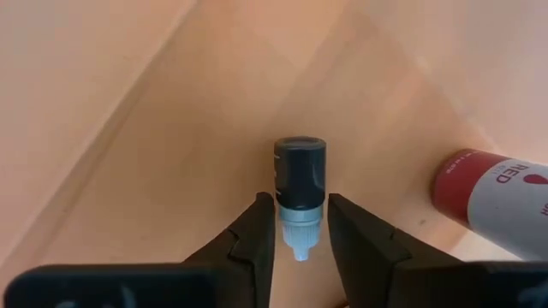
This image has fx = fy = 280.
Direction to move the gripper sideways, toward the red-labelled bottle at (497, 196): right.
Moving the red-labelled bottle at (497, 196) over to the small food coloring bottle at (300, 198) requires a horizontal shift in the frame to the left.
